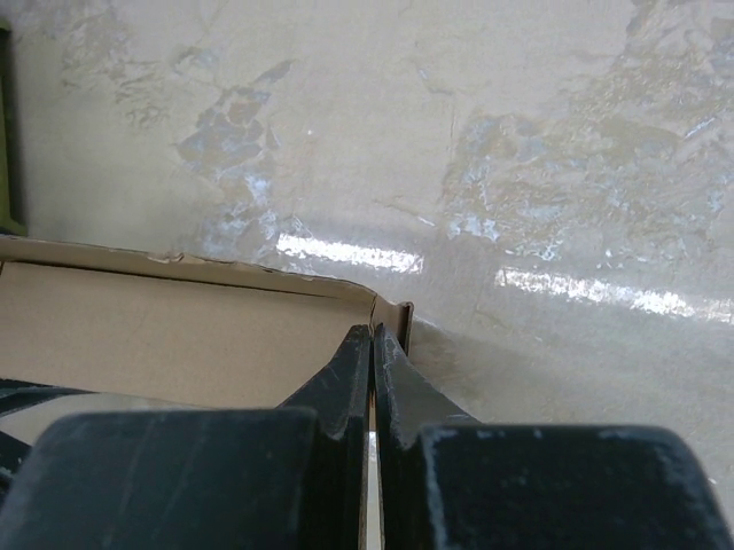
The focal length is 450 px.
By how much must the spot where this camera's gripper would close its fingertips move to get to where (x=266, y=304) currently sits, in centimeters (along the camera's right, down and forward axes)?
(-4.1, -0.9, 2.7)

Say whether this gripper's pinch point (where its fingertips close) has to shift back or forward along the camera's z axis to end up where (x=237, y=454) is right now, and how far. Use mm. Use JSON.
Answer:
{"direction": "back", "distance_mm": 118}

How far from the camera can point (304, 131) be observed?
0.32m

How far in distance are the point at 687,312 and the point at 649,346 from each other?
0.079ft

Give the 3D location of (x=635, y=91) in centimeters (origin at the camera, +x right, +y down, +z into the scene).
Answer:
(14.1, -10.4, 24.2)

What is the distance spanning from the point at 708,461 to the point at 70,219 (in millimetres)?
490

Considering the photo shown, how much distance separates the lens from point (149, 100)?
386 millimetres

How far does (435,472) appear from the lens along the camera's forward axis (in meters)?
0.03

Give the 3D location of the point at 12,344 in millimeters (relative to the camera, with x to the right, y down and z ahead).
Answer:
(-152, 26, 186)

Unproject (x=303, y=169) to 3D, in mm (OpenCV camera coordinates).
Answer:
(-51, -79, 315)

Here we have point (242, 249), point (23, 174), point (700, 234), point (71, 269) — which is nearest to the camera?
point (71, 269)

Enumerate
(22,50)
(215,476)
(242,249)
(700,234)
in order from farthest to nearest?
(22,50) → (242,249) → (700,234) → (215,476)

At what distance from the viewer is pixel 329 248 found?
298 millimetres

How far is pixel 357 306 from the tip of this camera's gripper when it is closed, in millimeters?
24

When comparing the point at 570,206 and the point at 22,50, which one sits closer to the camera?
the point at 570,206

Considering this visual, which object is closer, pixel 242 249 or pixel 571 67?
pixel 571 67

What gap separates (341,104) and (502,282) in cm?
16.6

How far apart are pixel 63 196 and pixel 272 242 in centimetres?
23.9

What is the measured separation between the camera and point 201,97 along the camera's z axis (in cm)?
36.3

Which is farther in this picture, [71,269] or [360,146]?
[360,146]

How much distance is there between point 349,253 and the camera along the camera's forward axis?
292 mm

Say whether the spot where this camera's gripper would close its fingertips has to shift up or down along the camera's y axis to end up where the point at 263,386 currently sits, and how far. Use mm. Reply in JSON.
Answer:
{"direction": "down", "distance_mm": 22}

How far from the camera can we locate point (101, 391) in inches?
7.03

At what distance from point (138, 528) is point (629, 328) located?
245 mm

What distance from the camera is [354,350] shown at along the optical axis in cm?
11.8

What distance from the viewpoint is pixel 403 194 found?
0.28m

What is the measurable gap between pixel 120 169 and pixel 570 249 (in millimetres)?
364
